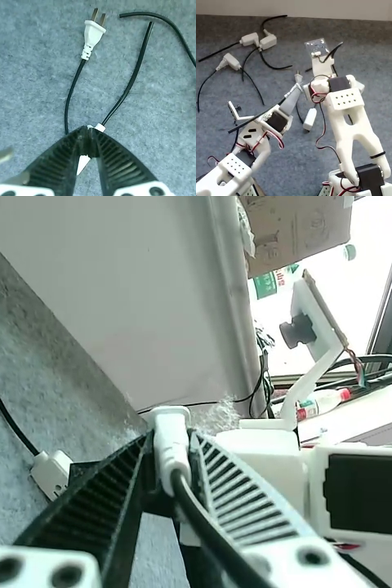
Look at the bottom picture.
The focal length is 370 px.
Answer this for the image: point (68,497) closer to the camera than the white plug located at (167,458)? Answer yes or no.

Yes.

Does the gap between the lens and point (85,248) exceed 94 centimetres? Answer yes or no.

No.

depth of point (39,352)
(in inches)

14.9 inches.

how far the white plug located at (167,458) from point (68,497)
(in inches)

1.3 inches.

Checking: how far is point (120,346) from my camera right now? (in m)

0.592 metres.

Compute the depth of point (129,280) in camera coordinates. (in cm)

50.5 centimetres.

